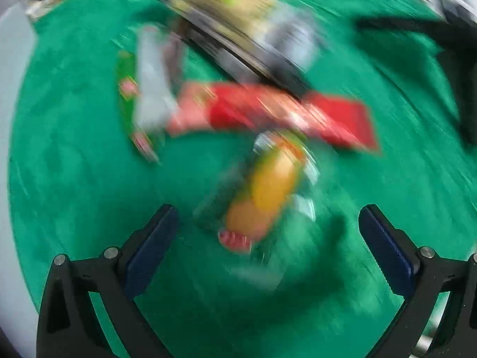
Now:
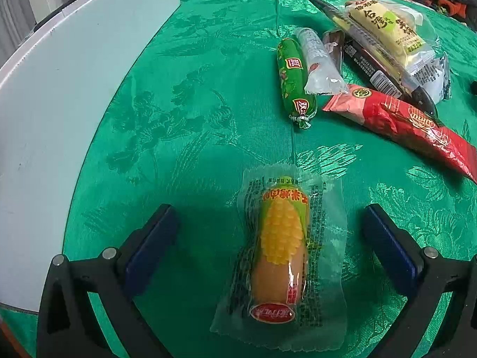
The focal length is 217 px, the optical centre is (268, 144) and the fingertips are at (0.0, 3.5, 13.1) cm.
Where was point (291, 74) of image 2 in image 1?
[129, 103]
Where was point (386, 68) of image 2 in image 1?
[234, 49]
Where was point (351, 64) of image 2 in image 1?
[200, 50]
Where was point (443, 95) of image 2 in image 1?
[317, 52]
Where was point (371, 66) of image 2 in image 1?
[219, 51]
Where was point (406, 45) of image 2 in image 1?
[255, 14]
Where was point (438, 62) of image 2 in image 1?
[300, 20]
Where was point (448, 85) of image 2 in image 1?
[324, 37]
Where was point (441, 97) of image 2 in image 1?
[315, 55]
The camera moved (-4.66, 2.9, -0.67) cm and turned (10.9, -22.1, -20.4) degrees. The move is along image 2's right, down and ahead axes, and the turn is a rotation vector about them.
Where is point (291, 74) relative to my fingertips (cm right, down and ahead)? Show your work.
In image 1: (129, 103)
Lens distortion: too large to triangulate
Depth: about 15.5 cm
Right of the camera: about 1.7 cm
Down from the camera: about -5.3 cm
From the fingertips = (right, down, depth) - fingertips = (1.7, -5.3, 15.5) - (0.0, 3.5, 13.1) = (1.7, -8.8, 2.4) cm
Would closing now pinch that exact spot? no
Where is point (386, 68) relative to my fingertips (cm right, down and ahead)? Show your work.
In image 1: (234, 49)
Lens distortion: too large to triangulate
Depth: about 15.4 cm
Right of the camera: about 9.8 cm
Down from the camera: about -6.4 cm
From the fingertips = (right, down, depth) - fingertips = (9.8, -6.4, 15.4) - (0.0, 3.5, 13.1) = (9.8, -9.9, 2.3) cm
Would closing now pinch that exact spot? no
